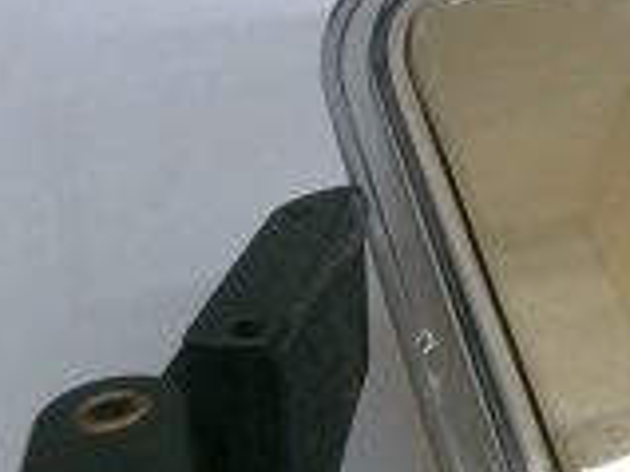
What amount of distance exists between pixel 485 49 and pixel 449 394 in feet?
0.23

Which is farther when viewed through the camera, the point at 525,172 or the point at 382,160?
the point at 525,172

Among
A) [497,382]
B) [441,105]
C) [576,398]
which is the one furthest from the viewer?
[576,398]

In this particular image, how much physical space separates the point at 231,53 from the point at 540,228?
0.09 m

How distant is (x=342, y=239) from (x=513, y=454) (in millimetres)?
32

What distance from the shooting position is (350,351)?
0.09m

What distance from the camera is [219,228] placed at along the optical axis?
20.1cm

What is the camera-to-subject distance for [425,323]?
96 millimetres

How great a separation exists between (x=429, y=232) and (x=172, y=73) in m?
0.14

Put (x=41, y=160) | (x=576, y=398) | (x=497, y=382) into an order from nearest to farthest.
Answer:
(x=497, y=382), (x=576, y=398), (x=41, y=160)

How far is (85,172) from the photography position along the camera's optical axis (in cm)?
20.8

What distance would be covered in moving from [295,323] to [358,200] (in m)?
0.03

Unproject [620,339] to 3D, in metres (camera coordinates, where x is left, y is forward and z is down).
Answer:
(-0.067, 0.182, 0.023)

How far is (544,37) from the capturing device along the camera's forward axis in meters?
0.15

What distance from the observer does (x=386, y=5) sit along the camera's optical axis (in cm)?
13.0

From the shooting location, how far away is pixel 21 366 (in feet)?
0.61

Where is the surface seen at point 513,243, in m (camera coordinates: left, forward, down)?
(-0.046, 0.194, 0.002)

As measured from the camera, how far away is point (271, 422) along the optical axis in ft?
0.24

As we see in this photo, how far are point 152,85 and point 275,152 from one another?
0.118 feet

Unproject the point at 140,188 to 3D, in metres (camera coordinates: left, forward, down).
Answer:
(0.038, 0.206, -0.011)

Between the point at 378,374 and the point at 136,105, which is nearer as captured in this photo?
the point at 378,374

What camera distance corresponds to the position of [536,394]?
99mm

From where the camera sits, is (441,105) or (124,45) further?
(124,45)
